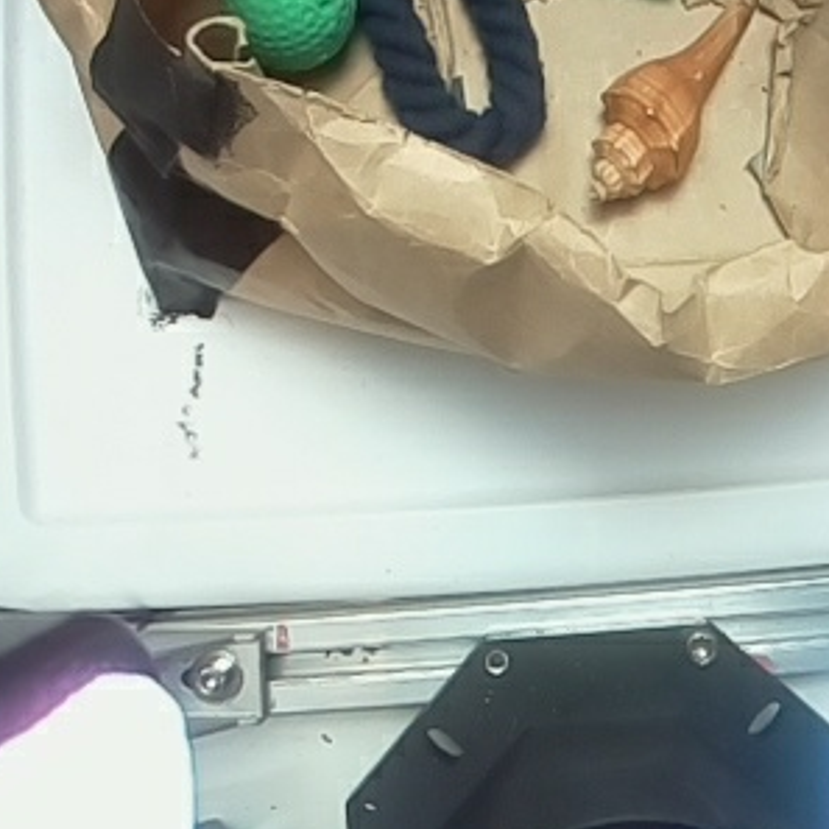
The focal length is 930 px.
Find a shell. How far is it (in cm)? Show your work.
Pixel: (646, 143)
Edges: (620, 76), (702, 111)
Apparent span = sqrt((702 - 620)^2 + (111 - 76)^2) = 89 px
Actual span ≈ 2.7 cm
Distance = focal length * actual span / apparent span = 930 * 2.7 / 89 = 28.2 cm
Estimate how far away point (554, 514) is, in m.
0.284
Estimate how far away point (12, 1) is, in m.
0.302
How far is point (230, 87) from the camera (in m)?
0.186
